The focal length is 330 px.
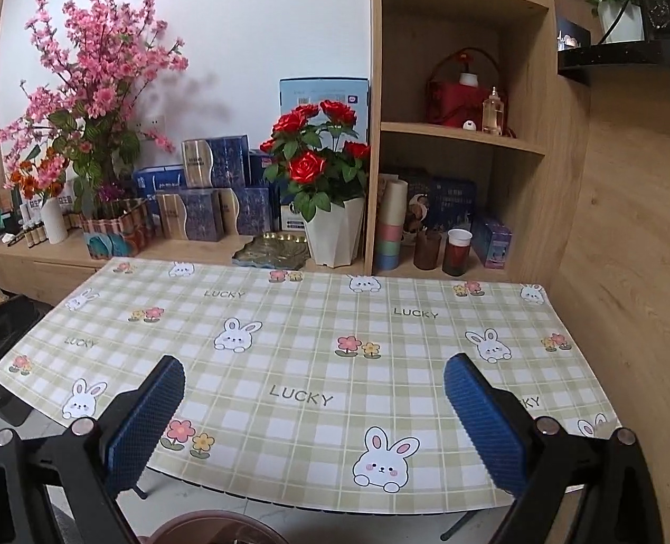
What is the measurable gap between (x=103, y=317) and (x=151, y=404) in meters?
0.673

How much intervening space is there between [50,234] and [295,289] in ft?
3.876

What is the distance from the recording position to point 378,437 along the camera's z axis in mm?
398

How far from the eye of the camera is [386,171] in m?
0.959

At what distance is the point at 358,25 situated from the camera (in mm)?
822

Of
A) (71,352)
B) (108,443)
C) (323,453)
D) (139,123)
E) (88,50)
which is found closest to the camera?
(108,443)

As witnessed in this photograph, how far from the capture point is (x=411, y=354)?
0.544 metres

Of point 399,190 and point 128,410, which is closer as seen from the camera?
point 128,410

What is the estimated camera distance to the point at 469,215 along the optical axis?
99.7 cm

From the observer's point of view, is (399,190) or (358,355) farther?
(399,190)

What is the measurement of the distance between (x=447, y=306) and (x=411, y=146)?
558mm

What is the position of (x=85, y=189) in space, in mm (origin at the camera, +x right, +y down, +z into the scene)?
(-999, -335, 997)

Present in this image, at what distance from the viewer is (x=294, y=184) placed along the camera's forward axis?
722 millimetres

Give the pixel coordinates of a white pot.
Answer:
[334, 231]

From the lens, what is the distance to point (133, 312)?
1.997 ft

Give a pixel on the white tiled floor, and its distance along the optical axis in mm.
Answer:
(368, 532), 629 mm

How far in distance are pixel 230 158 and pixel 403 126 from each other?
0.533 metres

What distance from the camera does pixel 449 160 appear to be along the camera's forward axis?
97.3cm

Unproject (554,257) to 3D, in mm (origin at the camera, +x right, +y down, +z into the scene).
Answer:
(591, -36, 732)
